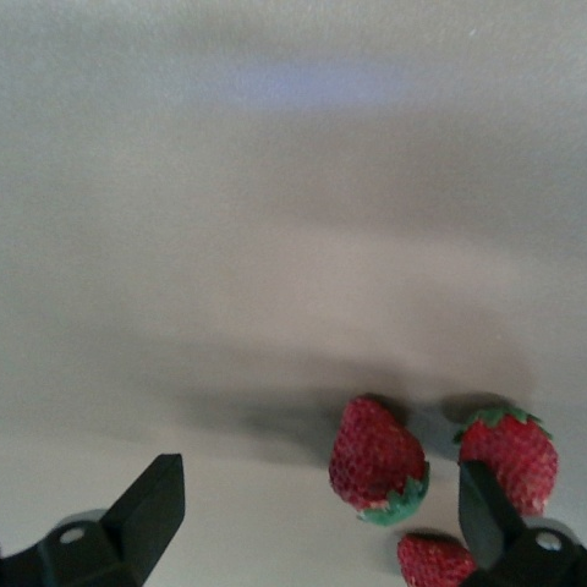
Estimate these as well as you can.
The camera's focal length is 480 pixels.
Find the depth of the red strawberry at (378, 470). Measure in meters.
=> About 0.14 m.
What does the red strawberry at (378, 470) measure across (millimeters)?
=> About 34 mm.
